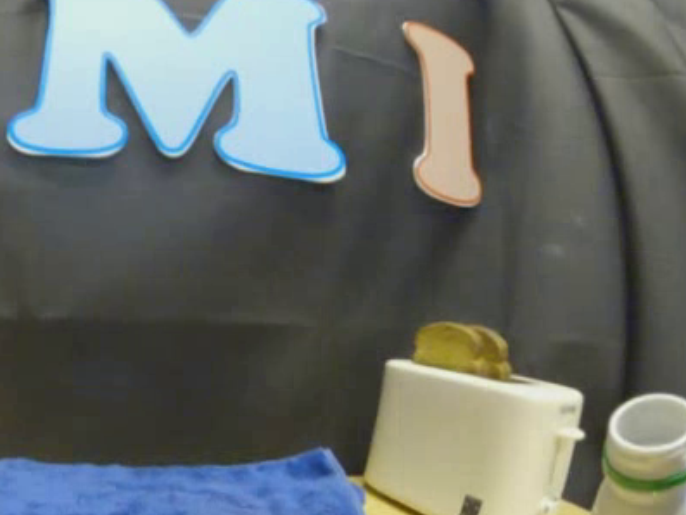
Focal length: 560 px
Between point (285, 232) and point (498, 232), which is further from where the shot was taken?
Point (498, 232)
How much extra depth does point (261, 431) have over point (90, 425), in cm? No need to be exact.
10 cm
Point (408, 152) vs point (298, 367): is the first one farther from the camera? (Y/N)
Y
